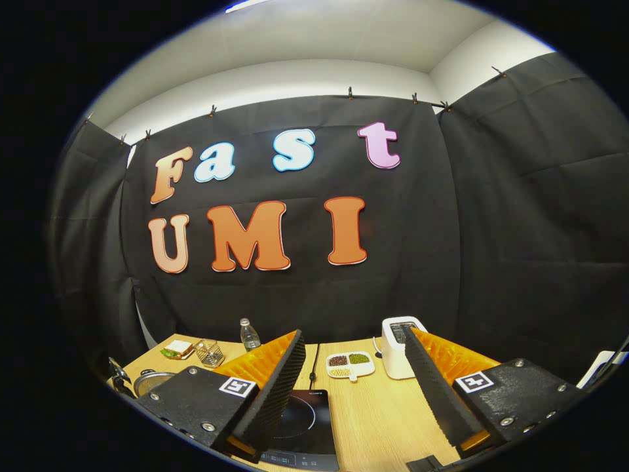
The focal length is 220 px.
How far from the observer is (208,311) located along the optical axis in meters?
0.815

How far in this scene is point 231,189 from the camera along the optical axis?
82.7 centimetres

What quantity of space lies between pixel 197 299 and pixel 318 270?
59.3 cm

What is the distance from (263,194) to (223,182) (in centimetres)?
20.5

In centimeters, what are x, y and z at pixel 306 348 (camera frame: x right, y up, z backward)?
(-4.7, -48.4, -69.4)

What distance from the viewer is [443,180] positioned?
81.1 cm

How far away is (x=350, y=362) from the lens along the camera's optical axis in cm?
54.8

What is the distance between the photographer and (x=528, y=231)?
448 millimetres

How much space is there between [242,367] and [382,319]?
0.835 m

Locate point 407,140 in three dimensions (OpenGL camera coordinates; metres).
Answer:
(0.421, 0.527, -0.832)

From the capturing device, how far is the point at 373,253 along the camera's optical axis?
0.803 meters

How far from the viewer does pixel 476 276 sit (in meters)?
0.677

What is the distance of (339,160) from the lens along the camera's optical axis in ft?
2.710

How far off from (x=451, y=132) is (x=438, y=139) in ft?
0.377

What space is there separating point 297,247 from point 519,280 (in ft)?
2.886

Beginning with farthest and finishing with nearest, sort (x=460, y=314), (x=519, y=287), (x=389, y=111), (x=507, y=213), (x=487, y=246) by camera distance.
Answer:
1. (x=389, y=111)
2. (x=460, y=314)
3. (x=487, y=246)
4. (x=507, y=213)
5. (x=519, y=287)

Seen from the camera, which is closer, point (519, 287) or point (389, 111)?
point (519, 287)

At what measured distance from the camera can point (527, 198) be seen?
1.478ft

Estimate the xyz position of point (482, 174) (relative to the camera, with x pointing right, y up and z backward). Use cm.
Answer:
(71.7, 32.0, -65.7)

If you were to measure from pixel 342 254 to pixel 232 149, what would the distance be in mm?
721

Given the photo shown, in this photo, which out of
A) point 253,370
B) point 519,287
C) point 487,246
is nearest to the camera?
point 253,370

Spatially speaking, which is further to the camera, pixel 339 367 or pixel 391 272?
pixel 391 272

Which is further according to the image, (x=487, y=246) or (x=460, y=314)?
(x=460, y=314)
